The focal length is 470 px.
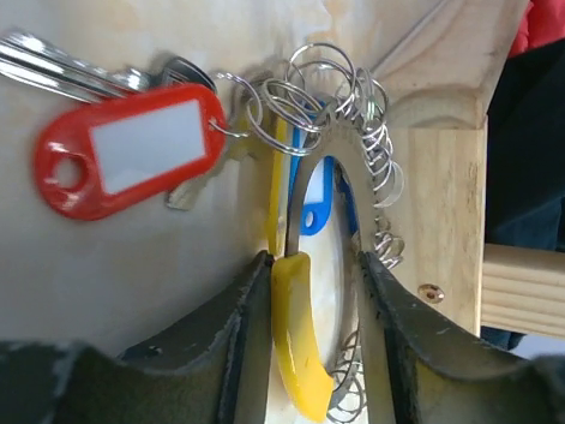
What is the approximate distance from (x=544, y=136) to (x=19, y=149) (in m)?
0.216

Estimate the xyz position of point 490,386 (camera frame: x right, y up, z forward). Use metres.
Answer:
(0.016, -0.014, 0.035)

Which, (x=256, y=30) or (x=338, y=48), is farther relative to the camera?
(x=338, y=48)

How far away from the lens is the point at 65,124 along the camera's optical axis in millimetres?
86

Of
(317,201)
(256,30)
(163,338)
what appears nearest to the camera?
(163,338)

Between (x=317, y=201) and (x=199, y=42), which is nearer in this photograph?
(x=199, y=42)

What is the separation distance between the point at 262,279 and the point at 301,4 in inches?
3.52

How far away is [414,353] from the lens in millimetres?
72

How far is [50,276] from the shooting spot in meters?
0.088

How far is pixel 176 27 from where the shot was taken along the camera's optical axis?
0.106m

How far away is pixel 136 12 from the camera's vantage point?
0.317 feet

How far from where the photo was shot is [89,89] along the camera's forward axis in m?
0.090

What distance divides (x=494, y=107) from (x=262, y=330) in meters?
0.215

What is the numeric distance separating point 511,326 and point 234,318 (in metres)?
0.199

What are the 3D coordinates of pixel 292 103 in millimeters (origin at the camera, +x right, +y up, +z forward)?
(3, 31, 132)

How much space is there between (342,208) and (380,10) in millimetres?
93

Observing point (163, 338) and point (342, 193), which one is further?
point (342, 193)

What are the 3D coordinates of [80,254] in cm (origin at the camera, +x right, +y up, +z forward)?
(-3.9, -0.8, 9.3)

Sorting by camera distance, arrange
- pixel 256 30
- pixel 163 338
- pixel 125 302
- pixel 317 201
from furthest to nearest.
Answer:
pixel 317 201, pixel 256 30, pixel 125 302, pixel 163 338

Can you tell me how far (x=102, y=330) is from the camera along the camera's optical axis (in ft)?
0.327

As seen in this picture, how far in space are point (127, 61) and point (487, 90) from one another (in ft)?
0.449

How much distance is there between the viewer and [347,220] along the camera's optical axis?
0.635 feet

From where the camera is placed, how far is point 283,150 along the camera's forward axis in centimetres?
13.0
